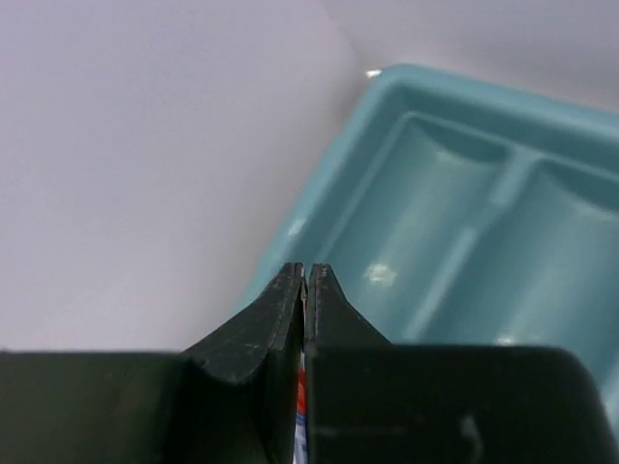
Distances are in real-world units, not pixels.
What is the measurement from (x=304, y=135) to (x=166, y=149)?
0.16m

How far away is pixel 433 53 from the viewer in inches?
16.52

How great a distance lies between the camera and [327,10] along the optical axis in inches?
17.81

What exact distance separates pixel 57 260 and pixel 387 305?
26.8 centimetres

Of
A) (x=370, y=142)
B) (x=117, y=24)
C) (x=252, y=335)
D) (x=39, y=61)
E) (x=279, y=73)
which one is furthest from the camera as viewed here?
(x=279, y=73)

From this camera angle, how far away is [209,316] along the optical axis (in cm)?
50.3

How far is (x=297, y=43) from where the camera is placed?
0.44m

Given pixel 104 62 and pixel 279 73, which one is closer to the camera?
pixel 104 62

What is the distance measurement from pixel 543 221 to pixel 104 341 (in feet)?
1.27

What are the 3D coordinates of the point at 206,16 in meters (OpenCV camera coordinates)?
(-0.082, -0.173, 0.369)

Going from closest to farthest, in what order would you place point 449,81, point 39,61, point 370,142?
point 39,61
point 449,81
point 370,142

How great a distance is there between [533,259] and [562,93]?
0.444 feet

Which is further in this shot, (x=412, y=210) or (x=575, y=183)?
(x=412, y=210)

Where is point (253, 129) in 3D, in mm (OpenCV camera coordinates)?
(-54, -99, 448)

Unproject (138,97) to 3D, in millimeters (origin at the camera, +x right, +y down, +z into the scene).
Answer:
(-131, -104, 360)

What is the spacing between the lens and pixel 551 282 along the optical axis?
0.34 metres

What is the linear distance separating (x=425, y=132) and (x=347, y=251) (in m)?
0.13

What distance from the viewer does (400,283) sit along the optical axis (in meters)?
0.40

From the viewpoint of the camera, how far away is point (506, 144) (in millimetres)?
350

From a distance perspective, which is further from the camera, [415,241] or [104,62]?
[415,241]

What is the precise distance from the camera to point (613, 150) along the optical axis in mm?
287

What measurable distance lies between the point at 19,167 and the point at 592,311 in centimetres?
40.9

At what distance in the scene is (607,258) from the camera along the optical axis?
324mm
